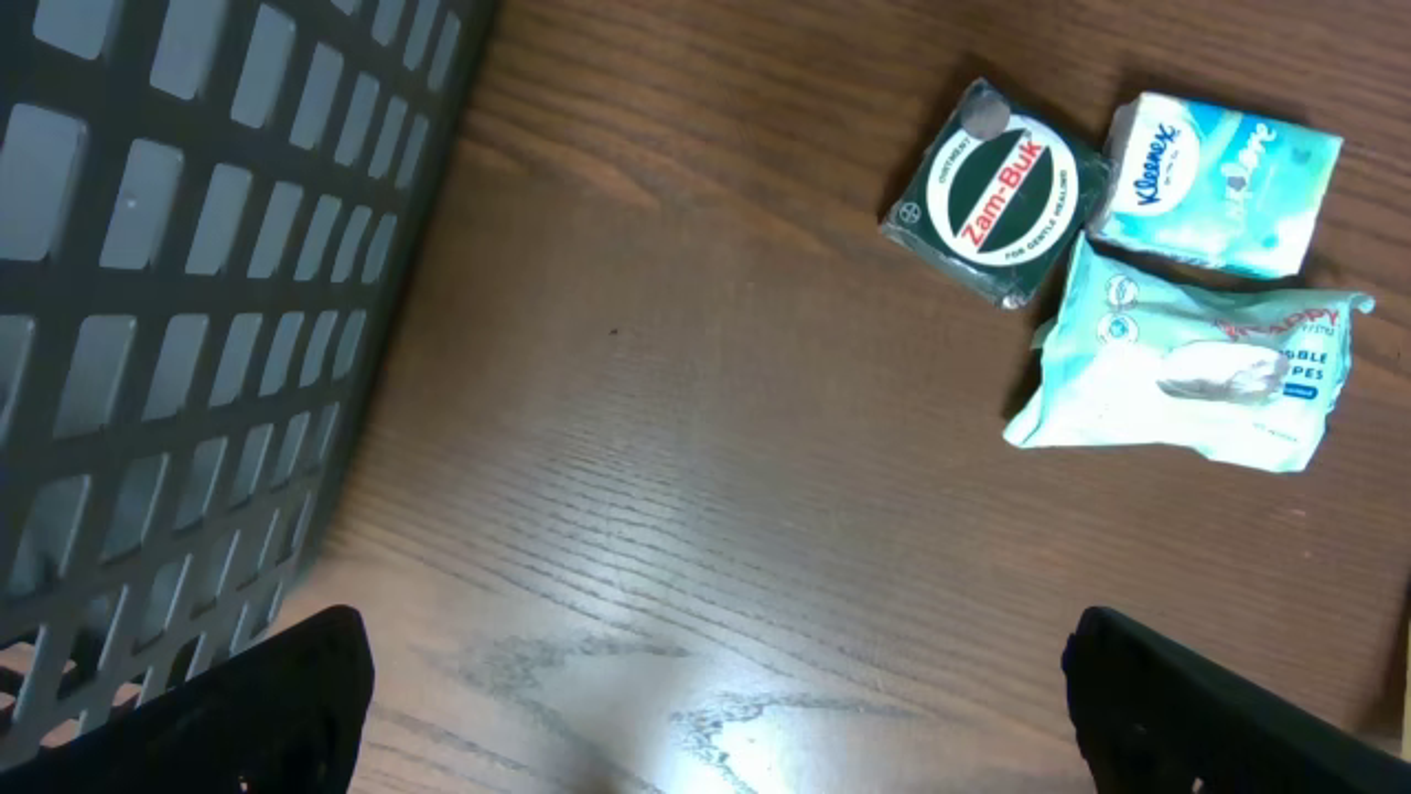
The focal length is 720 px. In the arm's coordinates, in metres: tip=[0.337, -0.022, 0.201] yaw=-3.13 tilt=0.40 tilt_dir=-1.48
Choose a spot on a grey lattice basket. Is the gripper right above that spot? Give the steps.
Grey lattice basket: pixel (228, 124)
Spot straight below the gripper: (725, 448)
Gap right in the picture ≈ -0.107 m
Gap up in the picture ≈ 0.089 m
Picture right, in the arm's axes = (cos(yaw), sin(yaw)) = (cos(-3.13), sin(-3.13)) = (-1.000, -0.012)
Picture up, in the arm's axes = (-sin(yaw), cos(yaw)) = (0.012, -1.000)
Move = gap right · picture right + gap up · picture up = -0.107 · (-1.000, -0.012) + 0.089 · (0.012, -1.000) = (0.108, -0.088) m
New position = tip + move = (0.337, -0.022) + (0.108, -0.088) = (0.445, -0.110) m
Distance to move = √(0.108² + (-0.088)²) = 0.139 m
Lined up (within 0.02 m)? 0.139 ≥ 0.02, so no
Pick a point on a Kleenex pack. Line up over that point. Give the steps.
Kleenex pack: pixel (1222, 177)
Spot straight below the gripper: (725, 448)
Gap right in the picture ≈ 0.179 m
Gap up in the picture ≈ 0.106 m
Picture right, in the arm's axes = (cos(yaw), sin(yaw)) = (cos(-3.13), sin(-3.13)) = (-1.000, -0.012)
Picture up, in the arm's axes = (-sin(yaw), cos(yaw)) = (0.012, -1.000)
Move = gap right · picture right + gap up · picture up = 0.179 · (-1.000, -0.012) + 0.106 · (0.012, -1.000) = (-0.178, -0.108) m
New position = tip + move = (0.337, -0.022) + (-0.178, -0.108) = (0.159, -0.130) m
Distance to move = √((-0.178)² + (-0.108)²) = 0.208 m
Already lined up (within 0.02 m)? 0.208 ≥ 0.02, so no
